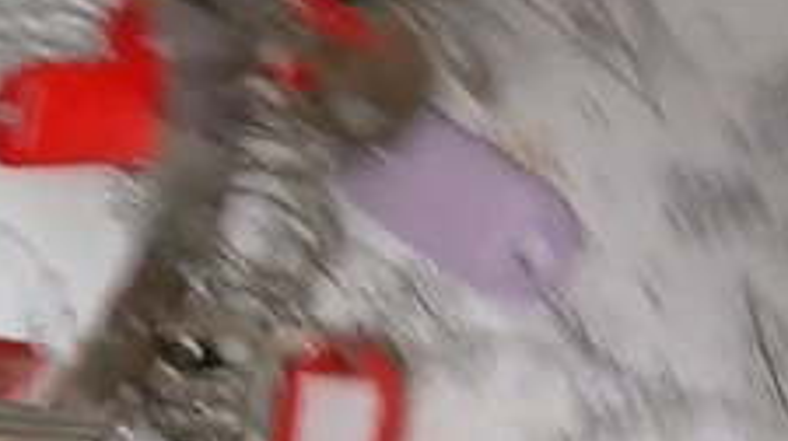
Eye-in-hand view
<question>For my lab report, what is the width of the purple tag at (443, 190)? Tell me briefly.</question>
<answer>Around 2cm across.</answer>
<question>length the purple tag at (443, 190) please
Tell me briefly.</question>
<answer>4cm end to end.</answer>
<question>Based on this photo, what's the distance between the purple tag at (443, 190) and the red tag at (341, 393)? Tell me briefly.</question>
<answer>Approximately 4cm.</answer>
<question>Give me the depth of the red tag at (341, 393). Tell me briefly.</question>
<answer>Maybe 24cm.</answer>
